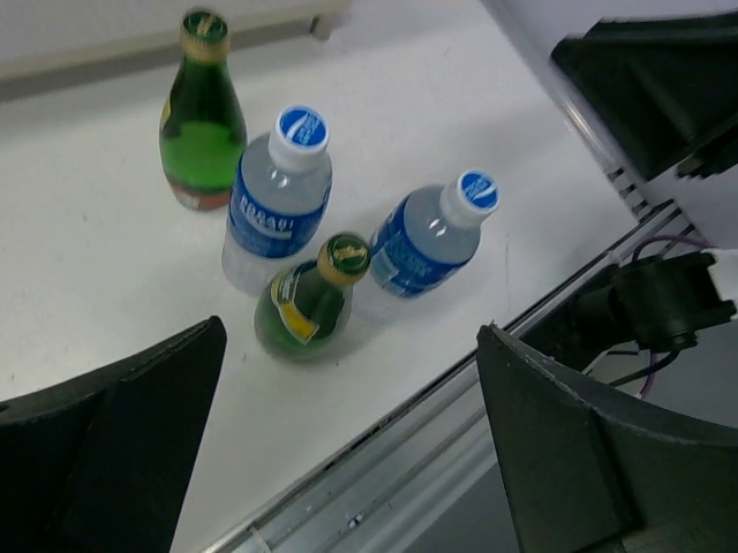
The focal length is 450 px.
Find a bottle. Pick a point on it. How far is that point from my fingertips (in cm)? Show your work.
Where the fingertips would meet: pixel (349, 333), depth ≈ 14.9 cm
Bottle: pixel (201, 127), depth ≈ 31.3 cm
Ahead = object depth − fingertip depth = 31.3 − 14.9 = 16.4 cm
Right of the fingertips ≈ -11.0 cm
Down from the fingertips ≈ -12.4 cm
Total distance = √(ahead² + right² + down²) = √(16.4² + (-11.0)² + (-12.4)²) = 23.3 cm
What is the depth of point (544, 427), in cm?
9.3
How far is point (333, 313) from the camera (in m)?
0.293
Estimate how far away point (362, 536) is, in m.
0.373
